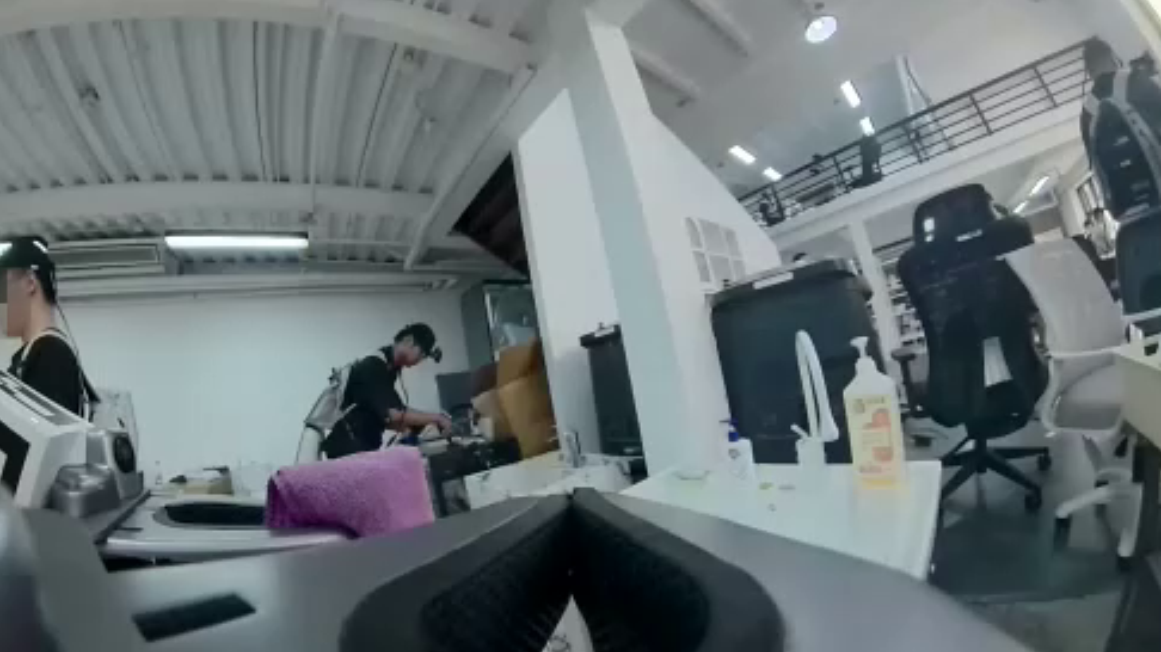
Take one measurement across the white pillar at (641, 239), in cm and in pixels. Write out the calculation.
True span ≈ 28.4 cm
Opposite edges: (606, 247), (683, 231)
Span in the image = √((683 - 606)² + (247 - 231)²) = 79 px
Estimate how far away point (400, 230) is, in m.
3.598
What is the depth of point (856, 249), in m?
4.530
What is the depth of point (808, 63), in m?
4.582
